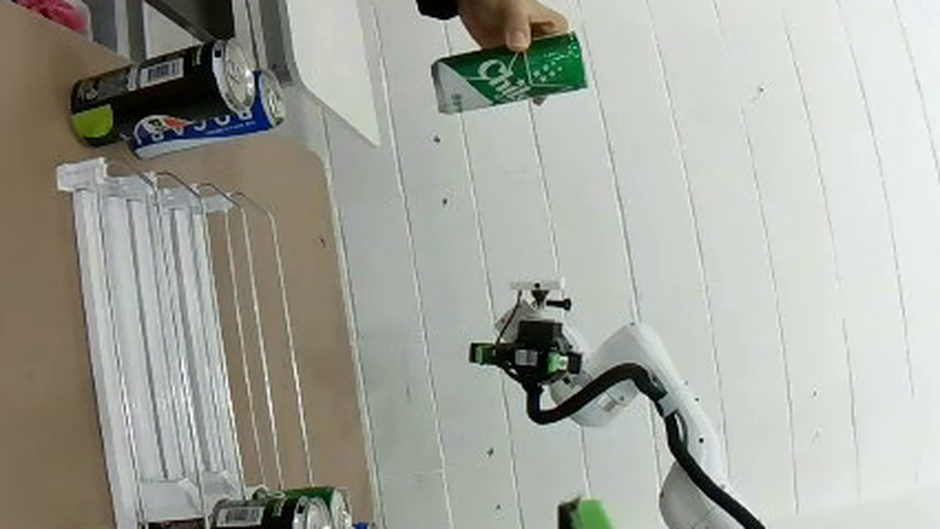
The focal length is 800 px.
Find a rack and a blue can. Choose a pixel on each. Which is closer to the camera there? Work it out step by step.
Rack: at (155, 231), depth ≈ 67.4 cm
Blue can: at (151, 129), depth ≈ 58.7 cm
Compare the depths: 58.7 < 67.4
Answer: blue can
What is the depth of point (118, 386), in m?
0.582
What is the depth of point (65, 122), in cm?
56.7
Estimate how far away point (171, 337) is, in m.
0.675
